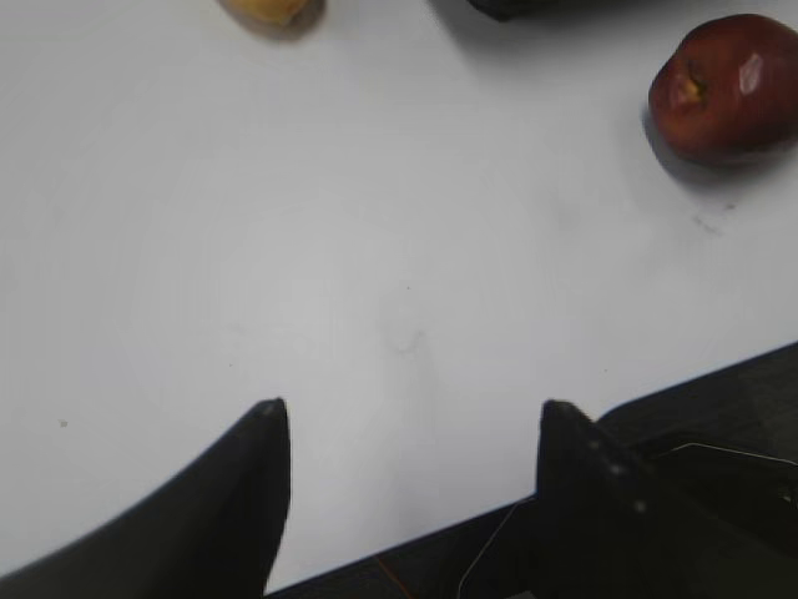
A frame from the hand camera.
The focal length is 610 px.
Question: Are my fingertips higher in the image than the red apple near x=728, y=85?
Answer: No.

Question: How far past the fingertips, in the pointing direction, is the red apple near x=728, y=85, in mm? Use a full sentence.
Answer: Along the gripper's pointing direction, the red apple near x=728, y=85 lies ahead of the fingertips by 192 mm.

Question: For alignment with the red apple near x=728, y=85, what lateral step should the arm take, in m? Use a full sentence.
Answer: The side-to-side move that centers the gripper on the red apple near x=728, y=85 is 0.15 m to the right.

